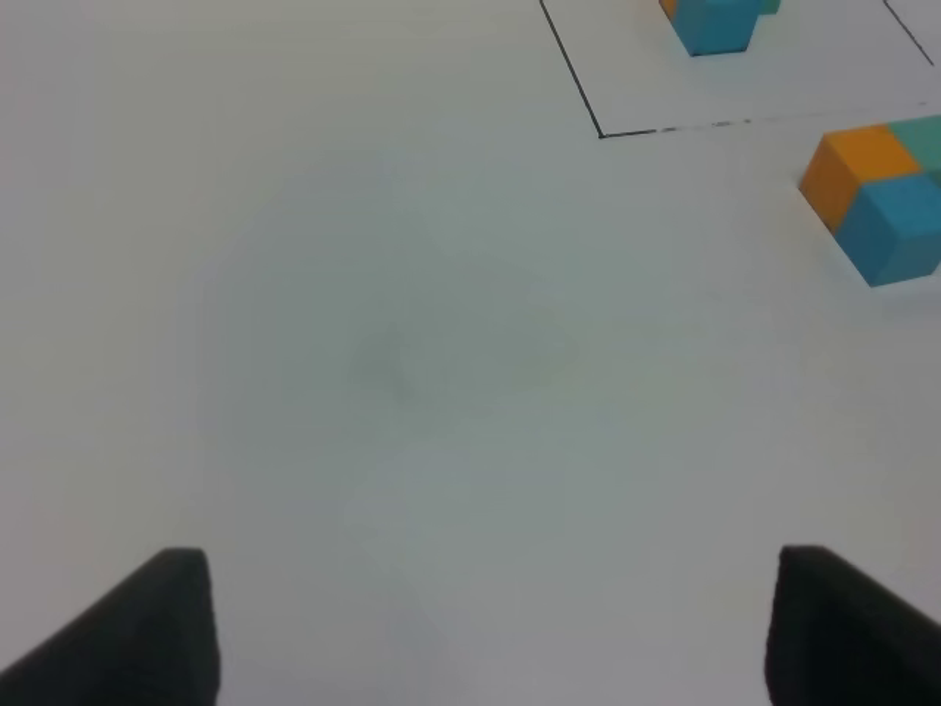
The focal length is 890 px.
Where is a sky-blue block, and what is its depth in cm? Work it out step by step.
Pixel: (890, 231)
Edge pixels: (882, 182), (900, 280)
Apparent size = √((900 - 882)² + (280 - 182)²) = 100 px
Physical size ≈ 5.2 cm
Depth = focal length × physical size / apparent size = 890 × 5.2 / 100 = 46.3 cm
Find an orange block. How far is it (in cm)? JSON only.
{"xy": [860, 155], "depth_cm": 48.1}
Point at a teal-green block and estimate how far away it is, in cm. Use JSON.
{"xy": [919, 136], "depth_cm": 49.2}
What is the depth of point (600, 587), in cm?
36.4
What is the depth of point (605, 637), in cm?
35.1
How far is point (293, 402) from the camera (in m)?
0.409
